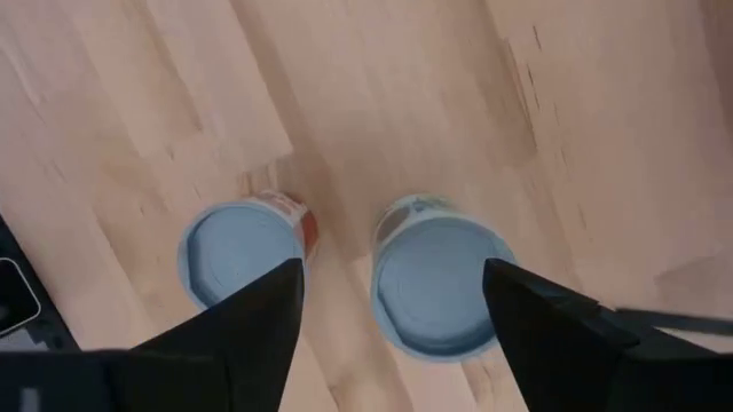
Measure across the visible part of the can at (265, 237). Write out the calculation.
Real size ~ 7.8 cm
Edge pixels: (179, 267), (315, 221)
Size in pixels = sqrt((315 - 179)**2 + (267 - 221)**2) = 144 px
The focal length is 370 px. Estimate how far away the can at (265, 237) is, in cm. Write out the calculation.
Depth = focal length * real size / size in pixels = 370 * 7.8 / 144 = 20.0 cm
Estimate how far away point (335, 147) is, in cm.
22.9
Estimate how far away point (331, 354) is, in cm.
25.3
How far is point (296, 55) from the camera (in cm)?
22.1
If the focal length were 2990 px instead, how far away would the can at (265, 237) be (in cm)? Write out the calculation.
Depth = focal length * real size / size in pixels = 2990 * 7.8 / 144 = 162.0 cm
